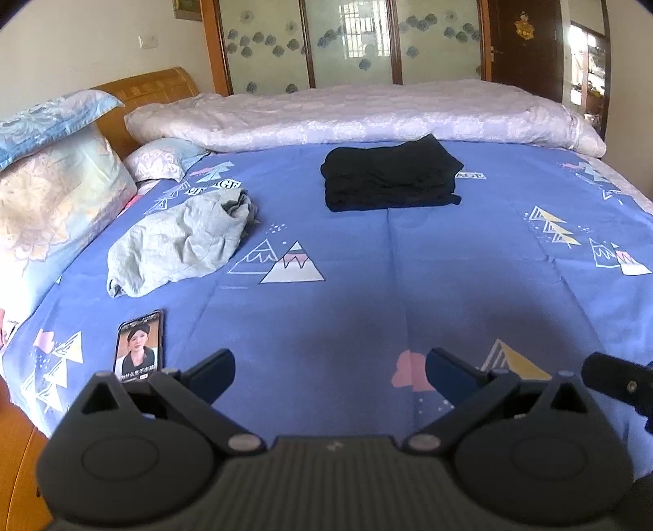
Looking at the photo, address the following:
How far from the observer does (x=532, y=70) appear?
1602 millimetres

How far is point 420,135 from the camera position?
799 millimetres

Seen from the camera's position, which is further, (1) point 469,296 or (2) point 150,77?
(2) point 150,77

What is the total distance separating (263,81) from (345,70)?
59.0 centimetres

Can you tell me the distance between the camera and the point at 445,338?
11.37 inches

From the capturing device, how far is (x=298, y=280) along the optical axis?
1.259 ft

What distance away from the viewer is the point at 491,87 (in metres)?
1.046

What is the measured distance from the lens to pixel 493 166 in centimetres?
63.8

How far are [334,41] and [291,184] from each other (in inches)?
67.81

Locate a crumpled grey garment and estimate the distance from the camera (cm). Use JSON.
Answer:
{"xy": [180, 243], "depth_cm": 42.0}

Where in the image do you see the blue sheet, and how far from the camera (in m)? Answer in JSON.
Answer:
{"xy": [408, 286], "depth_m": 0.353}

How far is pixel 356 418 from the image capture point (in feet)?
0.768

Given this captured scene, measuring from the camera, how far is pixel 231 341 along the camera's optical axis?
0.315m

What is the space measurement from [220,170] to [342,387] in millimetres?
740

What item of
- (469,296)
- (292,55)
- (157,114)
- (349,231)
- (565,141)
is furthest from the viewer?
(292,55)

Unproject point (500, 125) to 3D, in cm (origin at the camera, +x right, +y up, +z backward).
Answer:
(49.8, 47.3, -73.3)

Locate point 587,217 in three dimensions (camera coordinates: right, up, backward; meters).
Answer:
(0.495, 0.126, -0.436)

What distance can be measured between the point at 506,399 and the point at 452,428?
24 millimetres

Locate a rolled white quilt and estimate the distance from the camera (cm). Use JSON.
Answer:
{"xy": [367, 114], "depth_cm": 85.4}

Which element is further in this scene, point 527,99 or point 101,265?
point 527,99

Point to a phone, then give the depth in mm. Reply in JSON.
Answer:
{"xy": [139, 346], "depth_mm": 313}
